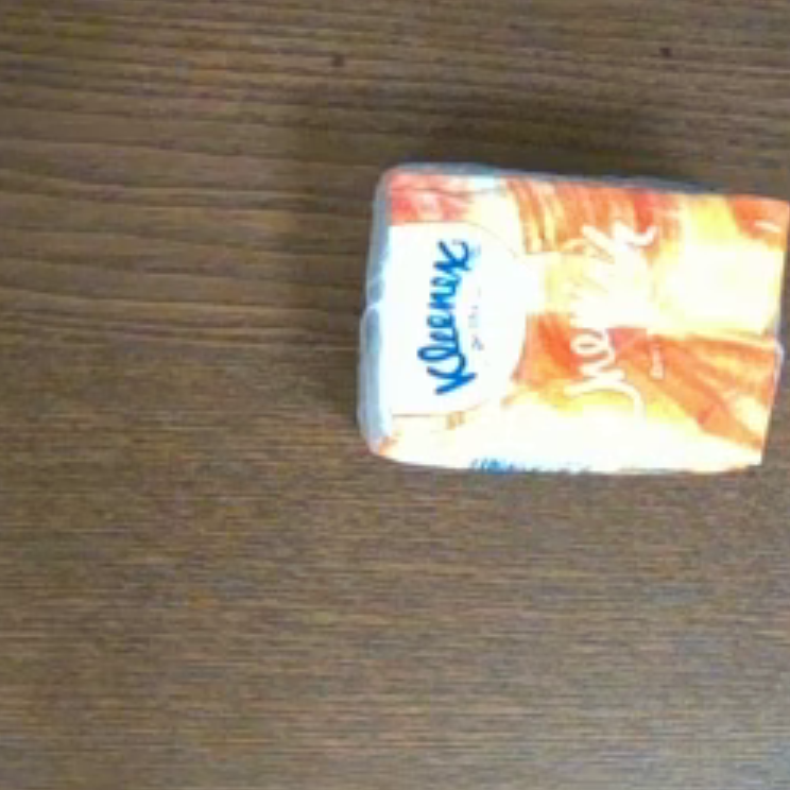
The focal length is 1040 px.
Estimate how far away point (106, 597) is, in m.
0.213
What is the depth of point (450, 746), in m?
0.220
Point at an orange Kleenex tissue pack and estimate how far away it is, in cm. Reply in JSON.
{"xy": [571, 323], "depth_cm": 18.8}
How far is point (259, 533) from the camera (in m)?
0.214
